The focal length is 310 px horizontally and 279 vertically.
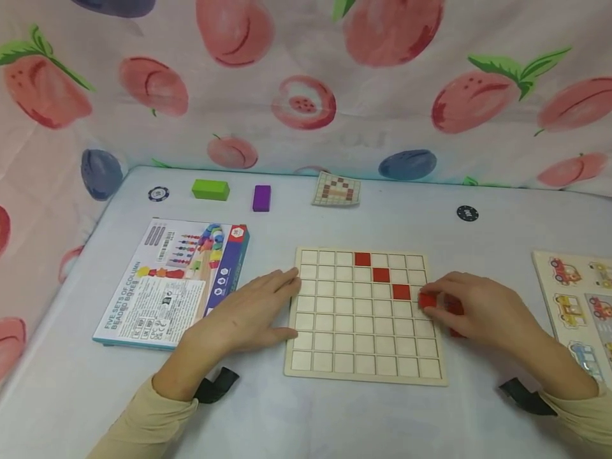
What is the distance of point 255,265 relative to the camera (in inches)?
20.29

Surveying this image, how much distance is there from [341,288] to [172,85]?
1.380 ft

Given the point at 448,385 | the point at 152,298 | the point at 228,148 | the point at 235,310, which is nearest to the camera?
the point at 235,310

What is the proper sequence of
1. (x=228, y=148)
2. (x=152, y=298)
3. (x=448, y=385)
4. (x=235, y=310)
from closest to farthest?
(x=235, y=310), (x=448, y=385), (x=152, y=298), (x=228, y=148)

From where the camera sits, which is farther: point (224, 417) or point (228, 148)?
point (228, 148)

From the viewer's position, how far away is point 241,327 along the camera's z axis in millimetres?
355

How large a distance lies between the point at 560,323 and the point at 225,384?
0.487 metres

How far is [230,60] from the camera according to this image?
1.279 feet

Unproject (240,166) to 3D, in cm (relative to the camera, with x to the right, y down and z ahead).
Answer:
(-13.0, -13.8, 60.8)

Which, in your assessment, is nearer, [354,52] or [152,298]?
[354,52]

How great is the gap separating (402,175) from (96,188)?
56.2cm

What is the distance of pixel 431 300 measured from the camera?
461 millimetres

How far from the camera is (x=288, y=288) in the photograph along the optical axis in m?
0.457

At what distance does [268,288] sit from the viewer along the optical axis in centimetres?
42.0

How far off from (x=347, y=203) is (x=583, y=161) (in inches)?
16.20

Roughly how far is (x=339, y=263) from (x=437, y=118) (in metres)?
0.289

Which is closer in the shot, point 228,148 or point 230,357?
point 230,357

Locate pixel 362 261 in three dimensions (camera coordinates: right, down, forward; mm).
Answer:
(95, 59, 514)

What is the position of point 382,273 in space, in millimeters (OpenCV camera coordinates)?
(127, 81, 502)

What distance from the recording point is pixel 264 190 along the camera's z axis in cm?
59.4

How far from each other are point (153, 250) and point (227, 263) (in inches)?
4.92

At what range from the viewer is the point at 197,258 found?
48.5 centimetres

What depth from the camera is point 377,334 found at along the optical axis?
0.447 metres
